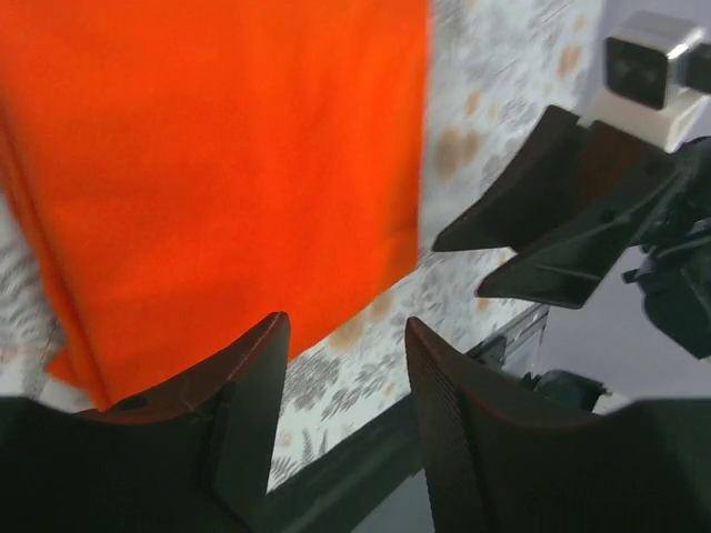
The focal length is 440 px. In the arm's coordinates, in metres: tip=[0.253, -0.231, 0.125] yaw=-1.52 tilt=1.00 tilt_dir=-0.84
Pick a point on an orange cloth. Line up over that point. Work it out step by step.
Orange cloth: pixel (211, 156)
Going straight down, the gripper lands at: (206, 272)
Offset right in the image ~ 0.006 m
Offset up in the image ~ 0.052 m
Image right, in the arm's axes = (cos(yaw), sin(yaw)) = (cos(-1.52), sin(-1.52)) = (0.051, -0.999)
Image up, in the arm's axes = (-sin(yaw), cos(yaw)) = (0.999, 0.051)
Move = offset right * image right + offset up * image up = 0.006 * (0.051, -0.999) + 0.052 * (0.999, 0.051) = (0.052, -0.003) m
New position = tip + move = (0.253, -0.231) + (0.052, -0.003) = (0.305, -0.234) m
Distance to move = sqrt(0.052**2 + (-0.003)**2) = 0.052 m
Lined up before the move (within 0.02 m)? 0.052 >= 0.02, so no
